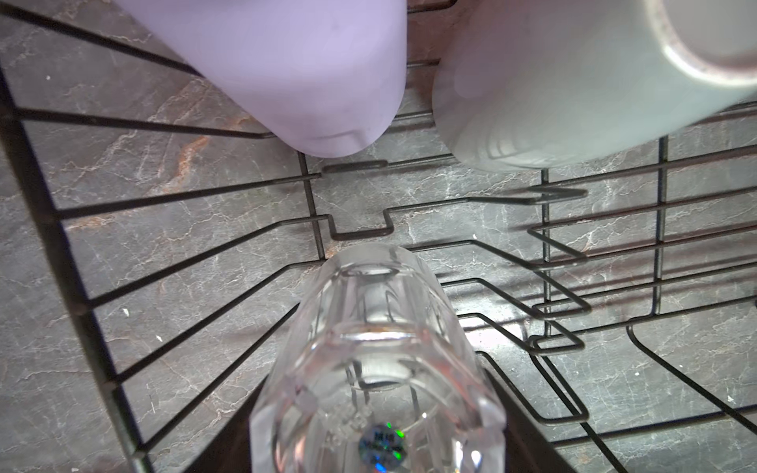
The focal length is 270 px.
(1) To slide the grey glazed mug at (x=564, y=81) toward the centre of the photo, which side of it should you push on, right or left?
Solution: Right
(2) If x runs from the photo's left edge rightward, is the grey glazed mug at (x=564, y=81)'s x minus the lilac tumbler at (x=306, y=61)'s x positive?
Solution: Yes
